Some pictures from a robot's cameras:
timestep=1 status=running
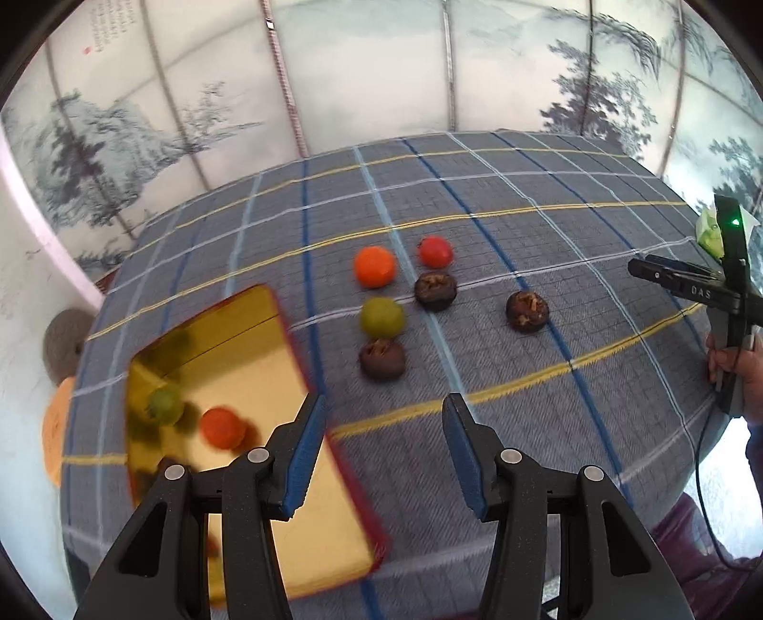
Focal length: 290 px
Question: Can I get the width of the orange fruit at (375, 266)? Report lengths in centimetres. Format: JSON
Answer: {"answer_cm": 4.2}

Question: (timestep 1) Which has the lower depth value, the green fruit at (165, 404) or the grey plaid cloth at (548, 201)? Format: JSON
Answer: {"answer": "green fruit"}

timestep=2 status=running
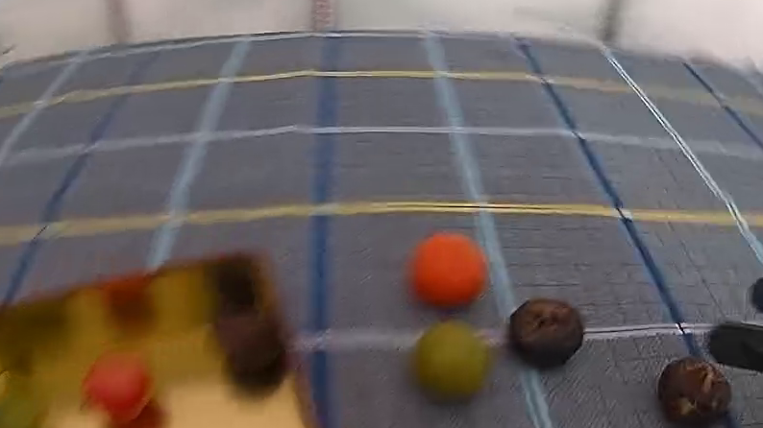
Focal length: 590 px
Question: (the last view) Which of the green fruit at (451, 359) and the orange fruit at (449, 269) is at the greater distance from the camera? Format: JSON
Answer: {"answer": "orange fruit"}

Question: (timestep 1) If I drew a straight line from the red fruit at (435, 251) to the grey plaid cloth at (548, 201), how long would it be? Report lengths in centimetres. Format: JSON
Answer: {"answer_cm": 23.4}

